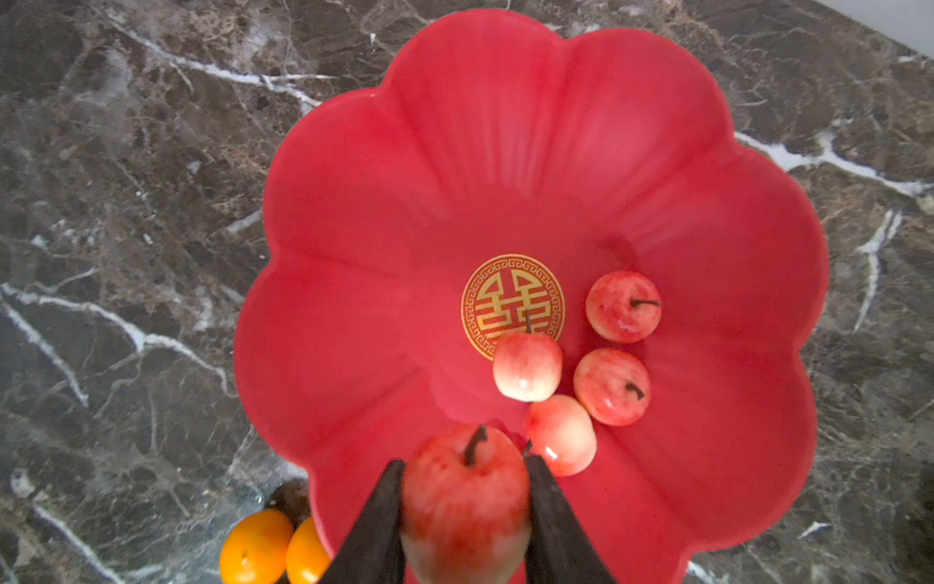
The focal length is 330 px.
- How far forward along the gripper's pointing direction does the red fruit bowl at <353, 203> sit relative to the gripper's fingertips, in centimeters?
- Close to 10.6 centimeters.
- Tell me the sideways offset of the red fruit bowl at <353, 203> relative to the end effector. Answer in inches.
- About 2.3 inches to the left.
